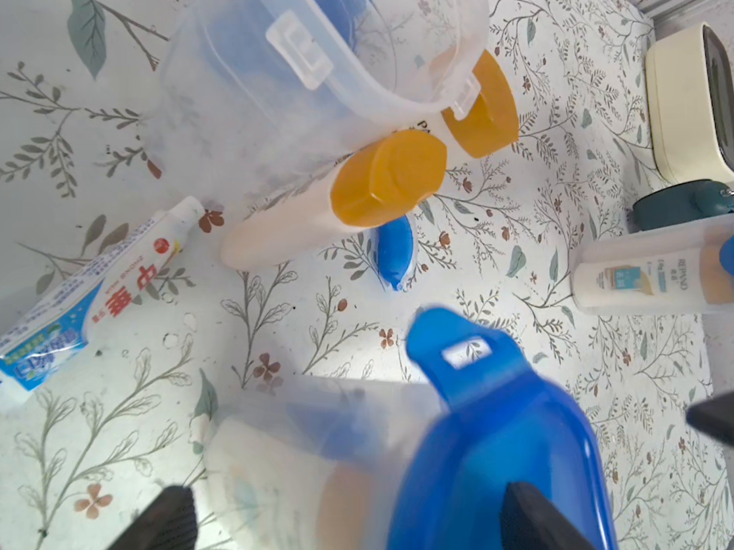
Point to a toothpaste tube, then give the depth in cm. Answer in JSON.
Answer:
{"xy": [75, 303], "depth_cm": 17.0}

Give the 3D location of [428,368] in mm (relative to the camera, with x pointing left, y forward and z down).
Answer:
(-14, 103, 20)

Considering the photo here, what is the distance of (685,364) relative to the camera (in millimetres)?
551

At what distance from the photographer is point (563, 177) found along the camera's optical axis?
426mm

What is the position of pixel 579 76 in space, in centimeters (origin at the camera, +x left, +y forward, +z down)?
(-23.0, 47.3, -20.3)

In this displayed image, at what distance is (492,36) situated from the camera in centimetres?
37.9

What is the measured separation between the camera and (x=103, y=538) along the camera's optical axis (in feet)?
0.589

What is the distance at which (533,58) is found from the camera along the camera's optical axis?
417mm

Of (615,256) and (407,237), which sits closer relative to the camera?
(407,237)

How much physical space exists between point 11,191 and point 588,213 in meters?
0.458

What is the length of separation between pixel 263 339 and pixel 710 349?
0.714 m

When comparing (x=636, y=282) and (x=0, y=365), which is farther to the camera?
(x=636, y=282)

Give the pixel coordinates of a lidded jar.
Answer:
(298, 472)

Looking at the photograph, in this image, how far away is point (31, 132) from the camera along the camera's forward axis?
0.175m

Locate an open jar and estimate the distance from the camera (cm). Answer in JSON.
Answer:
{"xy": [307, 37], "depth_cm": 10.6}

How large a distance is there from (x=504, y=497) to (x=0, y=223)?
0.640 feet

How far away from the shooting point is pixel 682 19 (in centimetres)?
67.9

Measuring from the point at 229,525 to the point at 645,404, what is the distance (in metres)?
0.456

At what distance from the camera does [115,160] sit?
0.193 meters

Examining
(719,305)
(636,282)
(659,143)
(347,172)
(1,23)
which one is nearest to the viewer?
(347,172)
